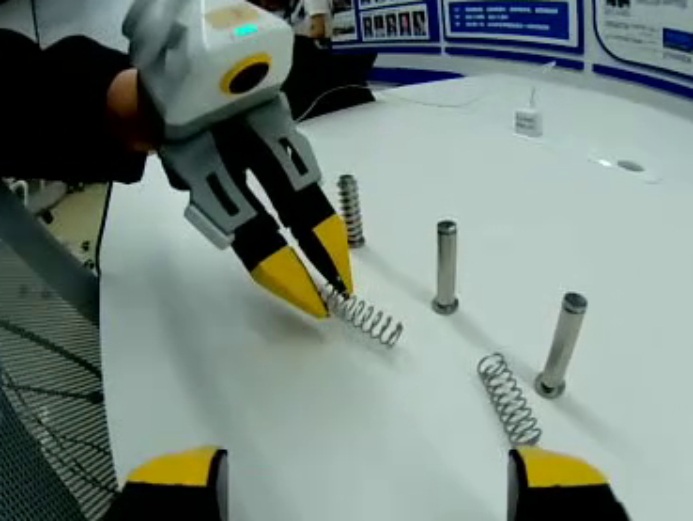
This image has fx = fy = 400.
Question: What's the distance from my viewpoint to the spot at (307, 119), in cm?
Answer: 74.8 centimeters or so.

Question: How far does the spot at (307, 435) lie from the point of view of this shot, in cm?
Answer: Approximately 17.6 centimeters.

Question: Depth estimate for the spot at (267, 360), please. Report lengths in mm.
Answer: The depth is 222 millimeters.

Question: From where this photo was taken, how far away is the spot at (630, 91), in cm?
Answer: Depth: 159.9 centimeters.

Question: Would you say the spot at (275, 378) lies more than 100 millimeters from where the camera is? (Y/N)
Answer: Y.

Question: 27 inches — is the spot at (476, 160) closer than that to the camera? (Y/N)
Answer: Y.

